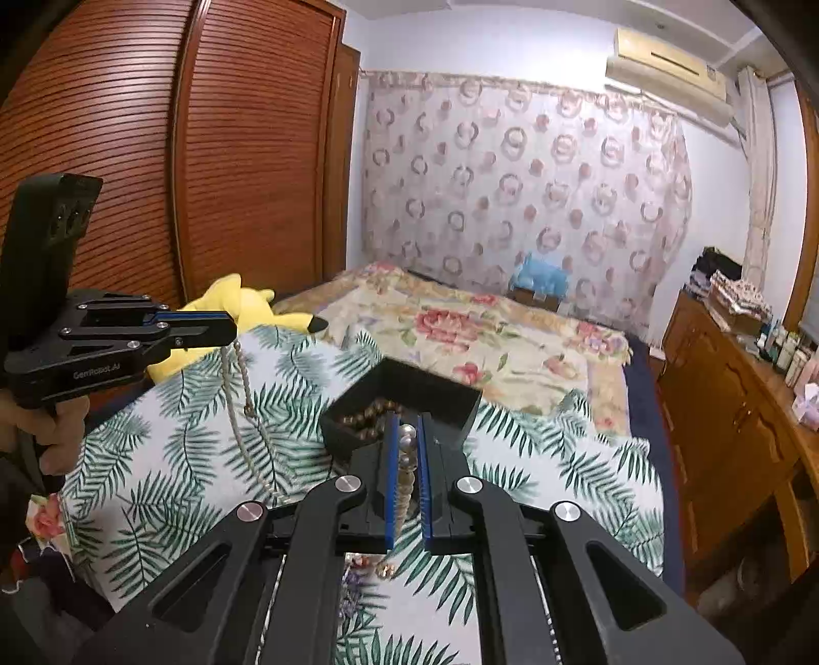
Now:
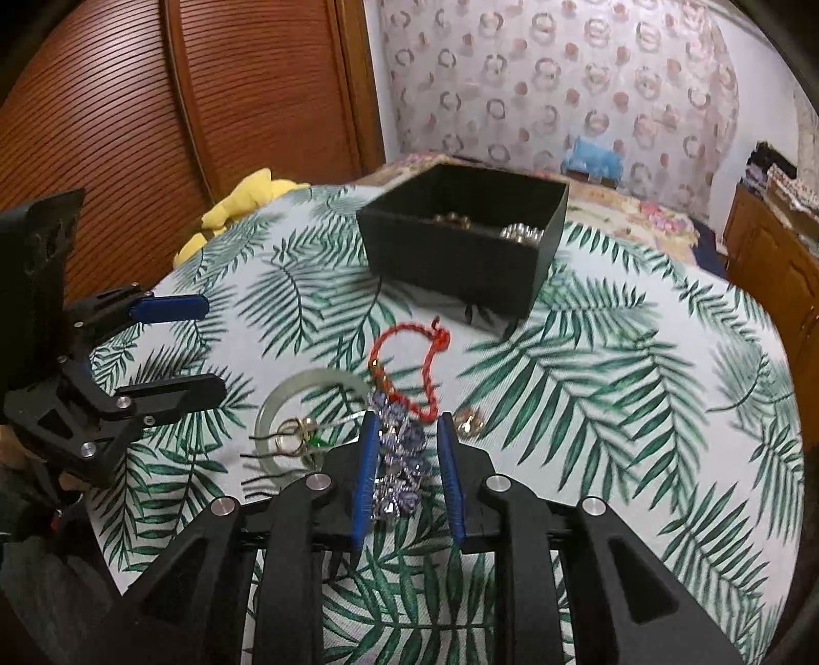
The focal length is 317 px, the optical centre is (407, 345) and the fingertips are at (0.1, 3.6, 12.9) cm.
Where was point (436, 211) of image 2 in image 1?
[375, 395]
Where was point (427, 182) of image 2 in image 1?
[373, 377]
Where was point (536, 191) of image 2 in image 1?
[459, 397]
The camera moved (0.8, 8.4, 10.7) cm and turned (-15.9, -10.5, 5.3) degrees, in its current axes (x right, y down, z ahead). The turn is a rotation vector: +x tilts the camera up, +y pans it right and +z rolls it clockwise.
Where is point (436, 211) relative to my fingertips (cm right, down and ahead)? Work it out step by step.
Same point in image 1: (375, 395)
Lens distortion: too large to triangulate
Estimated depth ~ 28.8 cm
Right of the camera ~ 2.8 cm
Down from the camera ~ -13.0 cm
Offset = (right, down, depth) - fingertips = (2.8, -13.0, 28.8) - (0.1, 3.6, 12.9) = (2.7, -16.6, 15.9) cm
Between the fingers? no
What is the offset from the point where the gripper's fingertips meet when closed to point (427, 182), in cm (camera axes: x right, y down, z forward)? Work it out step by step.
Same point in image 1: (373, 377)
Lens distortion: too large to triangulate
Estimated depth ~ 26.1 cm
Right of the camera ~ 1.8 cm
Down from the camera ~ -14.8 cm
Offset = (right, down, depth) - fingertips = (1.8, -14.8, 26.1) - (0.1, 3.6, 12.9) = (1.7, -18.4, 13.2) cm
Between the fingers? no
